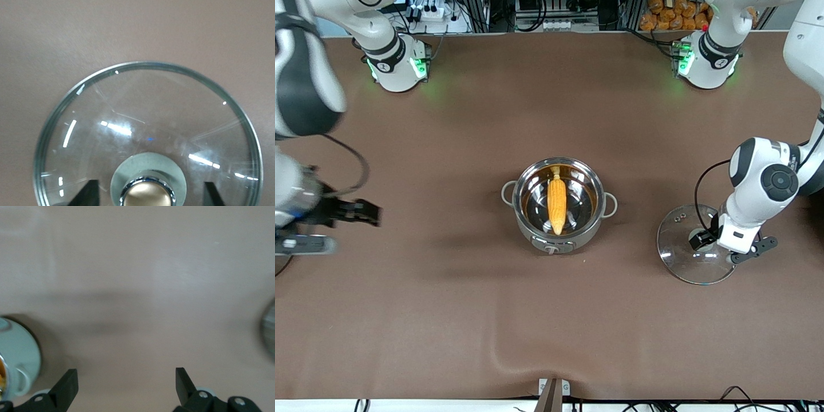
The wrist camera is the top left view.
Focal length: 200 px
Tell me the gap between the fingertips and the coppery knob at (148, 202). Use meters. ~0.006 m
